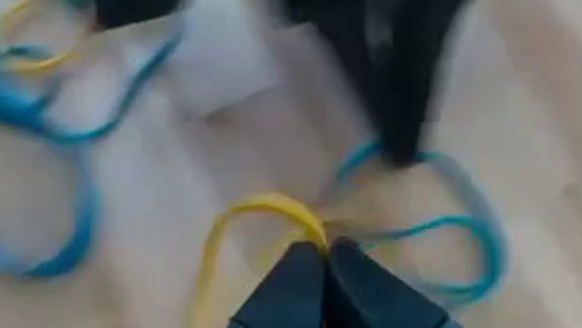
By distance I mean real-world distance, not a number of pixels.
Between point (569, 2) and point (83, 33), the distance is 0.202 m.
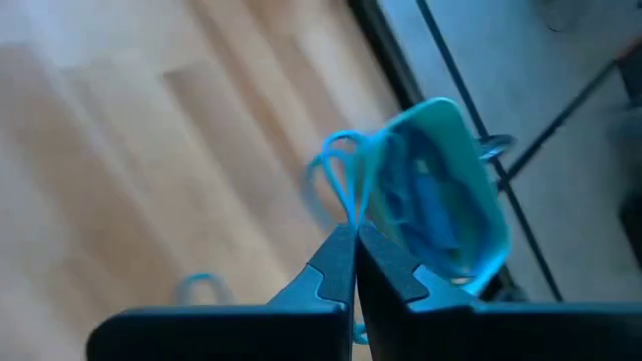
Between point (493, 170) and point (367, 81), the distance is 1.718 m.
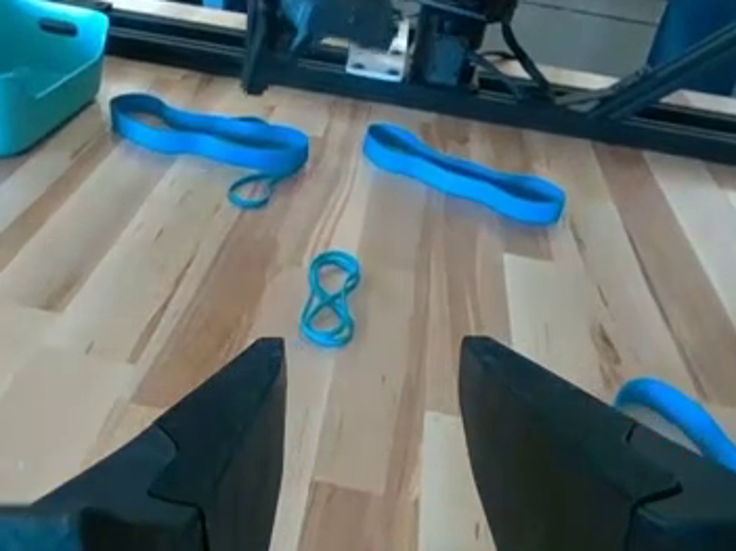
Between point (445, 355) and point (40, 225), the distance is 0.235 m.
